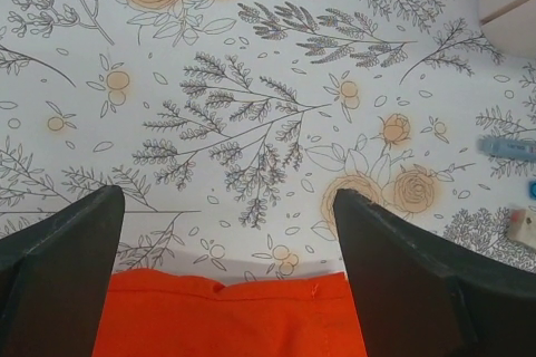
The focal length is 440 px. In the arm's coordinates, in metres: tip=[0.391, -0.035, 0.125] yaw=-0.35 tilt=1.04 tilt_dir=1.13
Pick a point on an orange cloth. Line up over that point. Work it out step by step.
Orange cloth: at (187, 341)
Where the gripper would land: (202, 204)
Error right in the image ≈ -0.009 m
Error up in the image ≈ -0.066 m
Image right, in the arm's axes = (cos(yaw), sin(yaw)) = (cos(-0.35), sin(-0.35)) = (0.939, -0.343)
Image up, in the arm's axes = (-sin(yaw), cos(yaw)) = (0.343, 0.939)
Move = error right × image right + error up × image up = -0.009 × (0.939, -0.343) + (-0.066) × (0.343, 0.939) = (-0.031, -0.059) m
New position = tip + move = (0.391, -0.035) + (-0.031, -0.059) = (0.360, -0.094) m
Distance to move = √((-0.031)² + (-0.059)²) = 0.067 m
Lined up to begin with (within 0.02 m)? 0.067 ≥ 0.02, so no
